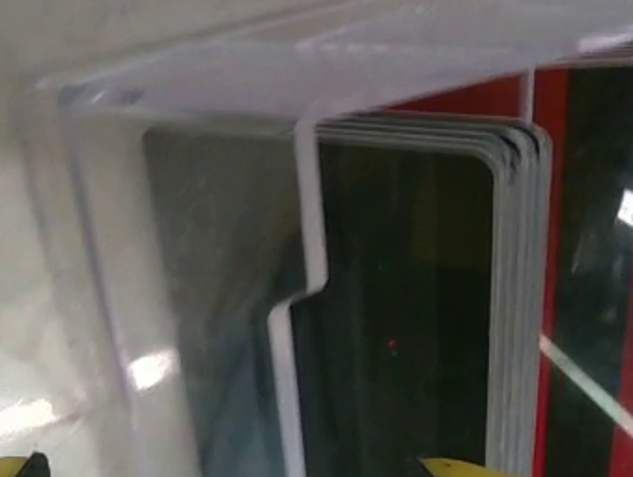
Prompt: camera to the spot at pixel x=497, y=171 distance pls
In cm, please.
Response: It's about 9.0 cm away.

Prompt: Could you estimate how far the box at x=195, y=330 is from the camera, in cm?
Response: Somewhere near 13.3 cm.

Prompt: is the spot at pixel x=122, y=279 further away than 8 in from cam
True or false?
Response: False.

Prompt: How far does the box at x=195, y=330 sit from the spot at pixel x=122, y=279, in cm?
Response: Roughly 1.6 cm in a straight line.

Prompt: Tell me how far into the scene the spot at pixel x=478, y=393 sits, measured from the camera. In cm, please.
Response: I'd say 10.3 cm.

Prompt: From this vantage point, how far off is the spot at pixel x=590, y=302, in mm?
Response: Somewhere near 121 mm.

